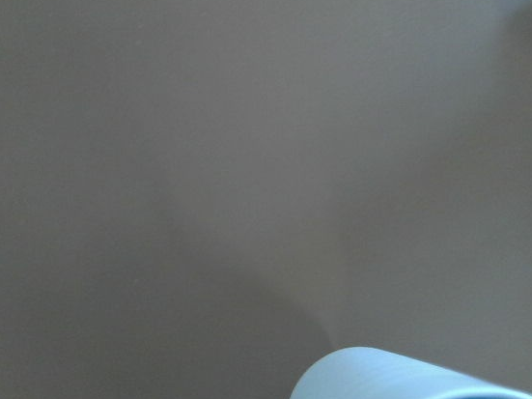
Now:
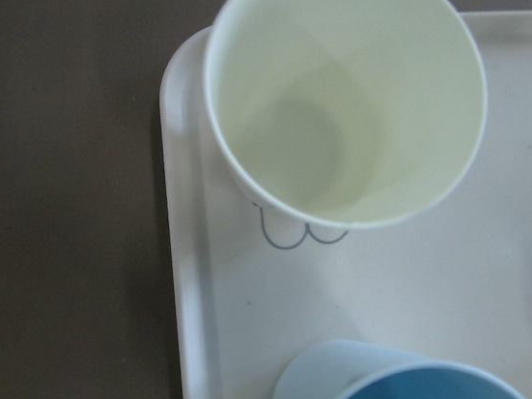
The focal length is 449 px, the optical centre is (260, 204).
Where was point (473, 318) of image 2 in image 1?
out of view
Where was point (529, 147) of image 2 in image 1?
out of view
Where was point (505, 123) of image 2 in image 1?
out of view
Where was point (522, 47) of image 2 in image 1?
out of view
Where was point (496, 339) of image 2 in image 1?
out of view
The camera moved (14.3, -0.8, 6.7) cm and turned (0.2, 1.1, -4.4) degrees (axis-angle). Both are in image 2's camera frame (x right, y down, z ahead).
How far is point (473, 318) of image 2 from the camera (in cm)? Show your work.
Same point in image 1: out of view, so can't triangulate
Depth: about 20.7 cm
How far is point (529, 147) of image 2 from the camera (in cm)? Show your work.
Same point in image 1: out of view, so can't triangulate
Depth: about 21.8 cm
